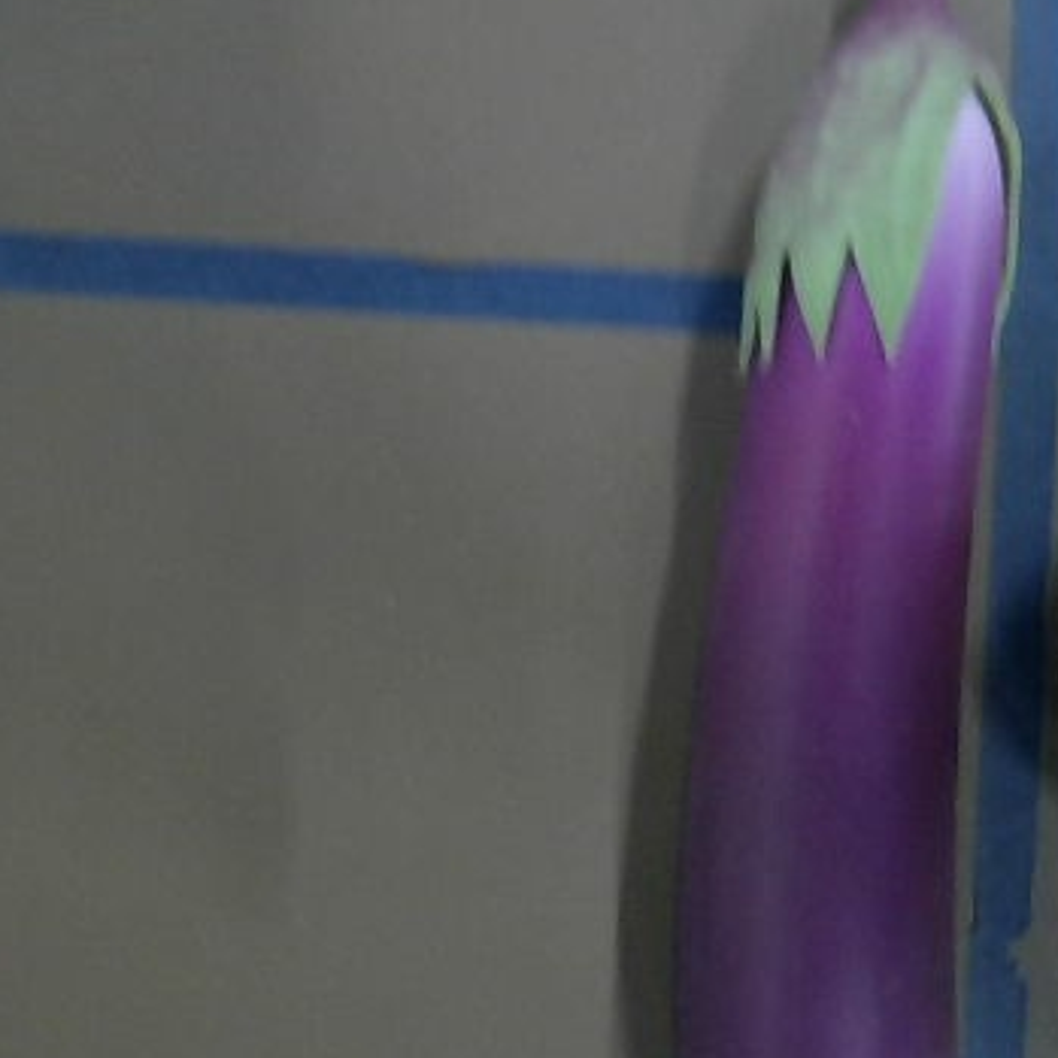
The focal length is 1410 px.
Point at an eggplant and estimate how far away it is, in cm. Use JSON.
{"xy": [850, 716], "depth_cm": 19.3}
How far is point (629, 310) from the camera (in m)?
0.227
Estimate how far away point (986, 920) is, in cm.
22.5
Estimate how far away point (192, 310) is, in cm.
22.5
